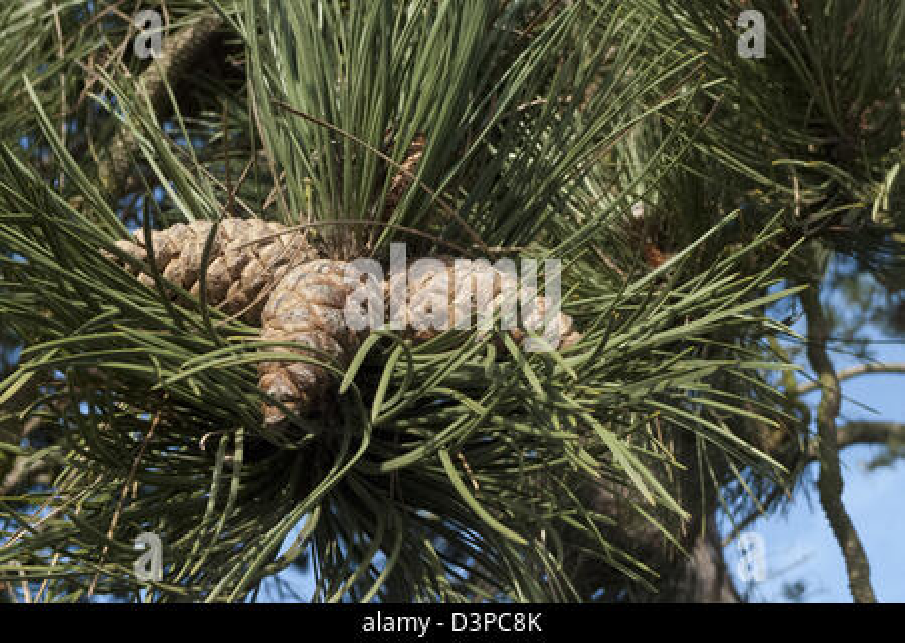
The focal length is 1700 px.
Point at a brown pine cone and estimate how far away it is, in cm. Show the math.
Location: (228, 260)
Endpoints: (117, 246), (314, 258)
Size in the image = √((314 − 117)² + (258 − 246)²) = 197 px
Actual size ≈ 10.0 cm
Depth = focal length × actual size ÷ size in the image = 1700 × 10.0 ÷ 197 = 86.3 cm
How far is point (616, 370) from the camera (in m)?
0.85
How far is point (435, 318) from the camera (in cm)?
83.9
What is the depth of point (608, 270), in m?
1.19
